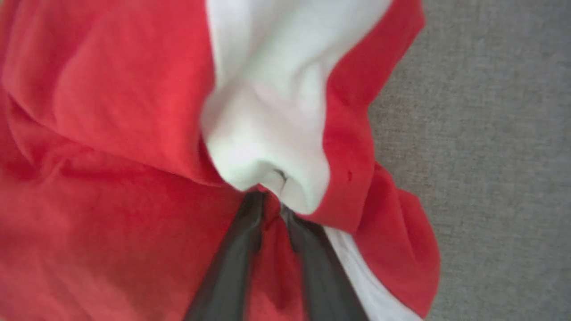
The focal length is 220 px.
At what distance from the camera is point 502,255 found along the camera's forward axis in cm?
9.6

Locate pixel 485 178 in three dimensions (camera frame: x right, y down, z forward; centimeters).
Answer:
(9.0, 1.1, 9.4)

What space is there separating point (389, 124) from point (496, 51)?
55 millimetres

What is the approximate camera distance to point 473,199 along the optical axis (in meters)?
0.10

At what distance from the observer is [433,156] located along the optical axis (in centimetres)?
9.7

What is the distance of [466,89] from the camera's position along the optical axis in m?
0.09

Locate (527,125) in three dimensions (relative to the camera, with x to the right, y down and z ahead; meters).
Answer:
(0.106, -0.013, 0.090)

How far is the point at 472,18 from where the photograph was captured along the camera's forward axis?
9.0 centimetres

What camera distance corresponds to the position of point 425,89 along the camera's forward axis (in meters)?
0.10

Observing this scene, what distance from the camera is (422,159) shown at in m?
0.10

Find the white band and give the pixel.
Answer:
(267, 89)

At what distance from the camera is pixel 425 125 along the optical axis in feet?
0.32

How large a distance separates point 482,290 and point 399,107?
3.83 inches

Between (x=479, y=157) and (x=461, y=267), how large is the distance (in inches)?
2.09

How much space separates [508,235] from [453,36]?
9.4 cm
